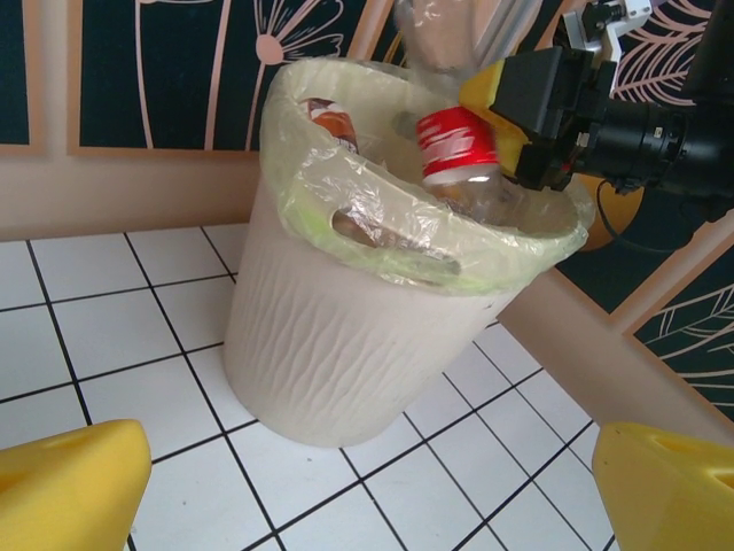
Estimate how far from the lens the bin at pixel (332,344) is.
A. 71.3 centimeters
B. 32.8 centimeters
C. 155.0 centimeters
B

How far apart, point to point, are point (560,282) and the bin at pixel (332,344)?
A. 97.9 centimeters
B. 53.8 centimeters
B

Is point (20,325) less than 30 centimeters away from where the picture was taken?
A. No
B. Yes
A

